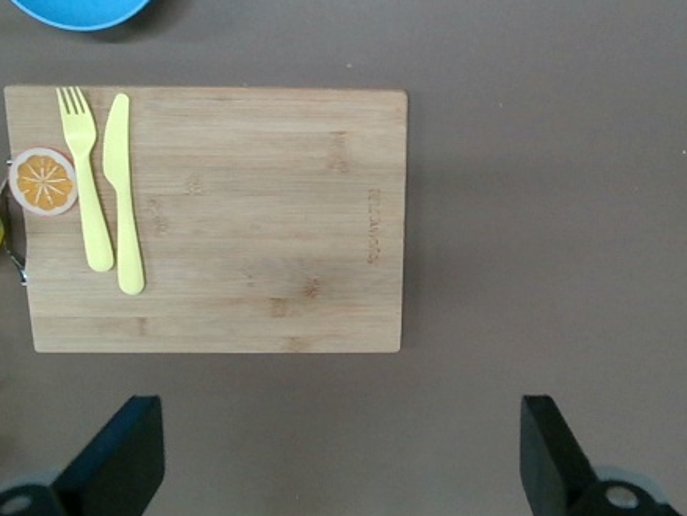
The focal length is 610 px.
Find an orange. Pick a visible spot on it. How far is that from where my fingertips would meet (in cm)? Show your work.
Where the fingertips would meet: pixel (343, 409), depth: about 16.4 cm
Orange: pixel (39, 176), depth: about 49.9 cm
Forward = object depth - fingertip depth = 49.9 - 16.4 = 33.5 cm
Right of the fingertips: about -27.2 cm
Down from the fingertips: about -6.5 cm
Total distance = sqrt(forward^2 + right^2 + down^2) = sqrt(33.5^2 + (-27.2)^2 + (-6.5)^2) = 43.6 cm
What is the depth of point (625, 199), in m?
0.549
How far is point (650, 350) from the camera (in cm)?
58.1
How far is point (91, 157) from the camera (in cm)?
49.9
